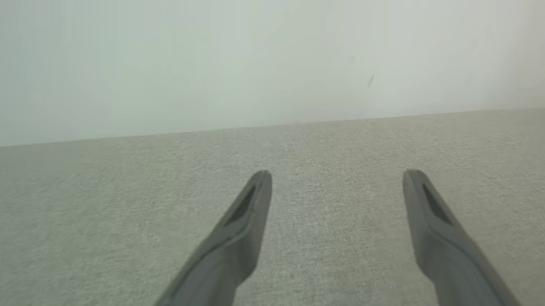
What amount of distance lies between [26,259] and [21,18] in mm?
369

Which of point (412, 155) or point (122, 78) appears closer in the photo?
point (412, 155)

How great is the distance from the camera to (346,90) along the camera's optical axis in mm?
535

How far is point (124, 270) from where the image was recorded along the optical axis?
0.623ft

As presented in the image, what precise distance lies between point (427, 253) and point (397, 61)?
50.4cm

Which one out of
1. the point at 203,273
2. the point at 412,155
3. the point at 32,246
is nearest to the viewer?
the point at 203,273

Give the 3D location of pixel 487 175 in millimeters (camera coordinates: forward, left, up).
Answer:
(243, -177, -18)

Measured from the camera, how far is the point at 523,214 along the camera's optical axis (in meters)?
0.199

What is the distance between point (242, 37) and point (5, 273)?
0.383 metres

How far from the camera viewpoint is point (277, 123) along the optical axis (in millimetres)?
548

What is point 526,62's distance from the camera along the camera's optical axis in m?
0.540

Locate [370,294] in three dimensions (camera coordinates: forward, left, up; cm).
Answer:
(16.0, -5.0, -7.3)

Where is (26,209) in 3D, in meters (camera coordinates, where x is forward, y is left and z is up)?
(0.250, 0.167, -0.039)

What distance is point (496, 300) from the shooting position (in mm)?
57

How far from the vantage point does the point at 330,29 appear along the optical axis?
49.1 cm

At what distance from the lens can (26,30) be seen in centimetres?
45.7

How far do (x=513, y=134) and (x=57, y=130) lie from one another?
0.589 metres

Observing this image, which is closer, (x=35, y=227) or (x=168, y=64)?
(x=35, y=227)

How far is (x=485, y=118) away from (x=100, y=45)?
499mm

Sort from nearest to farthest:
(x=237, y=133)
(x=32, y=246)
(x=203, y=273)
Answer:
(x=203, y=273) → (x=32, y=246) → (x=237, y=133)

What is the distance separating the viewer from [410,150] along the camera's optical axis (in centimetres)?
29.1

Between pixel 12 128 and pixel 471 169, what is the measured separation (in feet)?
1.900

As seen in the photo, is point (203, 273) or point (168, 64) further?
point (168, 64)
